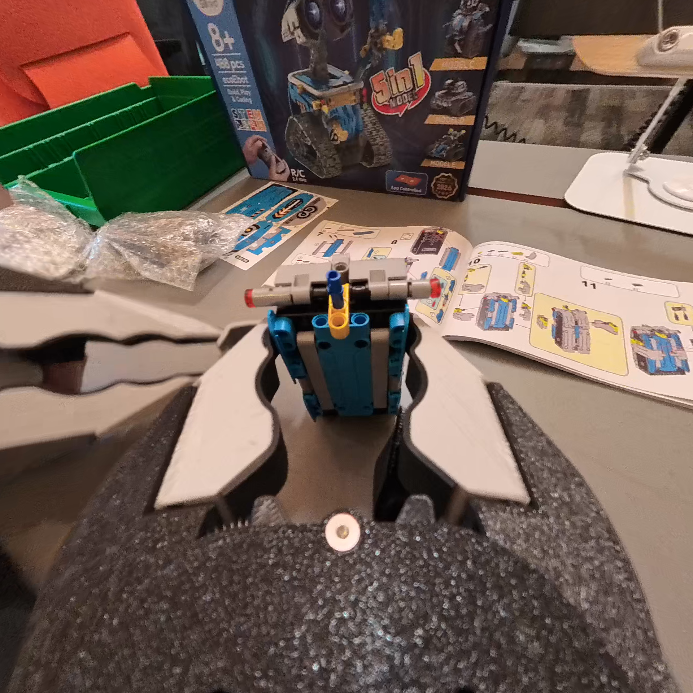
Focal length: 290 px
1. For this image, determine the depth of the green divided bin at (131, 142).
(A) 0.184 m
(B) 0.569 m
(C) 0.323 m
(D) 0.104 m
C
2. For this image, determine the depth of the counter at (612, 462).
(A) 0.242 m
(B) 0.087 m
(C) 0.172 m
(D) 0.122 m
C
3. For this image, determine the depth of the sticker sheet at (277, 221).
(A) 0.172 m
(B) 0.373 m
B
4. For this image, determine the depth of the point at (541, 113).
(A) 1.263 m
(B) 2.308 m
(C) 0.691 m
B
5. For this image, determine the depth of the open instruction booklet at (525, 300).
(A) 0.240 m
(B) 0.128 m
A
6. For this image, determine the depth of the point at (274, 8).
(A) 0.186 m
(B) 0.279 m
B
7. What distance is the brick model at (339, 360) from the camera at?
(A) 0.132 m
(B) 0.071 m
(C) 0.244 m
A
